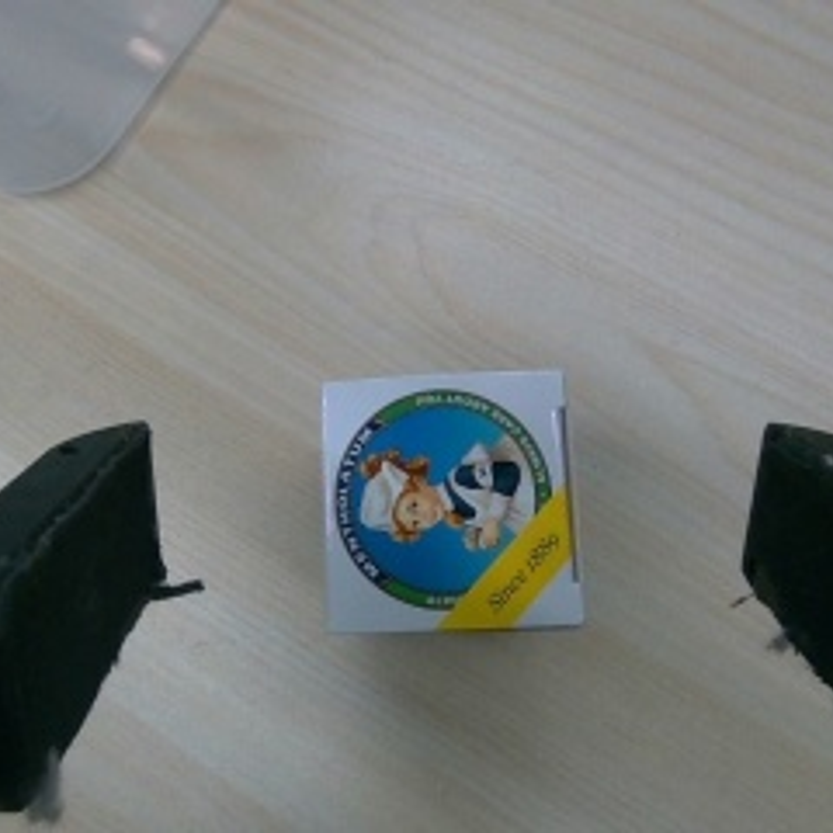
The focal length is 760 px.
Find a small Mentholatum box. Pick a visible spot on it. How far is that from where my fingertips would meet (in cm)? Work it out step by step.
Where the fingertips would meet: at (447, 459), depth ~ 11.2 cm
Small Mentholatum box: at (446, 498), depth ~ 13.0 cm
Forward = object depth - fingertip depth = 13.0 - 11.2 = 1.8 cm
Right of the fingertips ~ 0.1 cm
Down from the fingertips ~ 0.8 cm
Distance = sqrt(forward**2 + right**2 + down**2) = sqrt(1.8**2 + 0.1**2 + 0.8**2) = 2.0 cm
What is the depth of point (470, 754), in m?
0.183
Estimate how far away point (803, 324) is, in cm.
20.1
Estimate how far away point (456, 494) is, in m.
0.130
